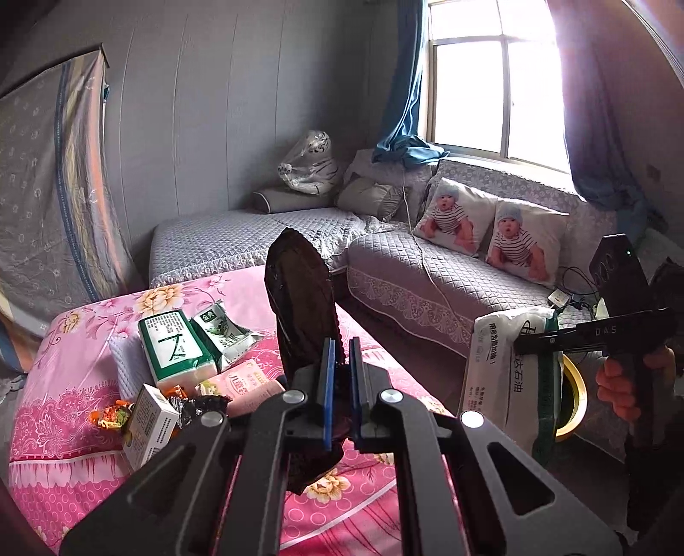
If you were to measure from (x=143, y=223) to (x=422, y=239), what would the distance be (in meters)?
1.82

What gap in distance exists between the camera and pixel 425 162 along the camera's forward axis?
5.347ft

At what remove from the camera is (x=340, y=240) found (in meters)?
1.32

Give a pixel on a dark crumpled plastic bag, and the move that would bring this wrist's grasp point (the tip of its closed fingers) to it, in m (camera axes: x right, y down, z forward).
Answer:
(302, 308), offset (-0.020, -0.020, -0.001)

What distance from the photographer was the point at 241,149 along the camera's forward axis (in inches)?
66.24

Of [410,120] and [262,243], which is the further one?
[410,120]

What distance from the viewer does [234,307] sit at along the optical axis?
1.576 ft

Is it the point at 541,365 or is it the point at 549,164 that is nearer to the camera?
the point at 541,365

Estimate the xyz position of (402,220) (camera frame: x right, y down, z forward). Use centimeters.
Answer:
(38.9, -37.1, 162.5)

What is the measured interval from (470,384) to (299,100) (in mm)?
2254

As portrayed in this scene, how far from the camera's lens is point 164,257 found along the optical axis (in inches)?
38.56

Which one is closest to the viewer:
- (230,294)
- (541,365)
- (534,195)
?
(541,365)

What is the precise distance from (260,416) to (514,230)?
131.6 centimetres

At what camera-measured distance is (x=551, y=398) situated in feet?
0.51

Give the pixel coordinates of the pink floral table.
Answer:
[64,411]

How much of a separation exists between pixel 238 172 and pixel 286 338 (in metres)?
1.96

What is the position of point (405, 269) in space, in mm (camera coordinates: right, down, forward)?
(262, -35, 1051)

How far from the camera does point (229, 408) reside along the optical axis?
262mm

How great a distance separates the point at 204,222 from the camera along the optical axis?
1.48 meters
